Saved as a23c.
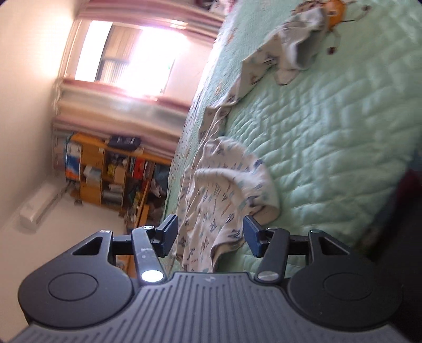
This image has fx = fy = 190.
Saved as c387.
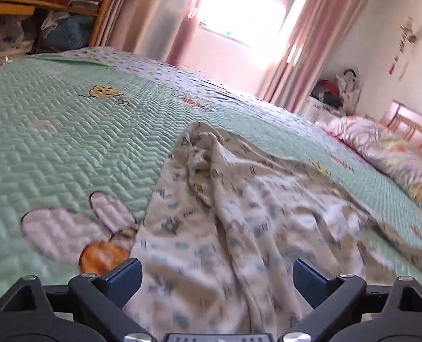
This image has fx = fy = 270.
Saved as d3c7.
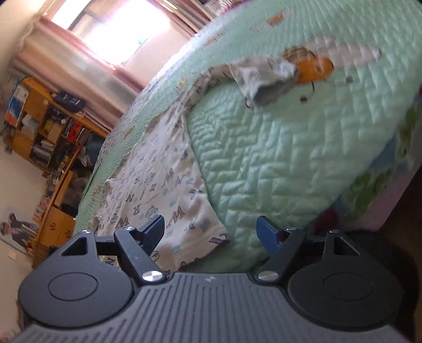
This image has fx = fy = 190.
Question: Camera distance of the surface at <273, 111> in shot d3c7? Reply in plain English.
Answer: From the look of it, the surface at <273, 111> in shot d3c7 is 20.9 cm from the camera.

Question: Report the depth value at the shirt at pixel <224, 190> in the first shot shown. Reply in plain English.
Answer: The picture puts the shirt at pixel <224, 190> in the first shot shown at a depth of 28.8 cm.

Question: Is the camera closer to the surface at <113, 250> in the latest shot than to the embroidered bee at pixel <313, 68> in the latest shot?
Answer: yes

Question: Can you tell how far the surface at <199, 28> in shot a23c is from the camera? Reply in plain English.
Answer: Measured from the camera, the surface at <199, 28> in shot a23c is 196.4 cm away.

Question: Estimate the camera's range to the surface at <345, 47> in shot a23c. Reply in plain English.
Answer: The surface at <345, 47> in shot a23c is at a depth of 10.6 cm.

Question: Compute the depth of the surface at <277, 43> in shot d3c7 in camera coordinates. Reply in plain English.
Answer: Looking through the camera, the surface at <277, 43> in shot d3c7 is about 28.7 cm away.

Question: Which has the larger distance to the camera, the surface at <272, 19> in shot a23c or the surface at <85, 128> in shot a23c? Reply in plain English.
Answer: From the camera's viewpoint, the farther of the surface at <272, 19> in shot a23c and the surface at <85, 128> in shot a23c is the surface at <85, 128> in shot a23c.

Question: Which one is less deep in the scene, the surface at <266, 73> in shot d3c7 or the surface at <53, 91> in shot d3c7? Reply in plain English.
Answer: Looking at the surface at <266, 73> in shot d3c7 and the surface at <53, 91> in shot d3c7, the camera sits closer to the surface at <266, 73> in shot d3c7.

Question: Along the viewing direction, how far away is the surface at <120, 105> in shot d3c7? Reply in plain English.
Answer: The distance between the lens and the surface at <120, 105> in shot d3c7 is 217.6 cm.

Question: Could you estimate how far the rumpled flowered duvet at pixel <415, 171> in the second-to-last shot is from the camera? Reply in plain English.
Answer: The range from the camera to the rumpled flowered duvet at pixel <415, 171> in the second-to-last shot is 105.0 cm.

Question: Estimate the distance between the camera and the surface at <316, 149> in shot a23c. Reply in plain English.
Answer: The surface at <316, 149> in shot a23c is at a depth of 13.0 cm.

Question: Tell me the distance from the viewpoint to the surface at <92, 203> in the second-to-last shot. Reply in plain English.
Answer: In camera coordinates, the surface at <92, 203> in the second-to-last shot has a depth of 23.0 cm.

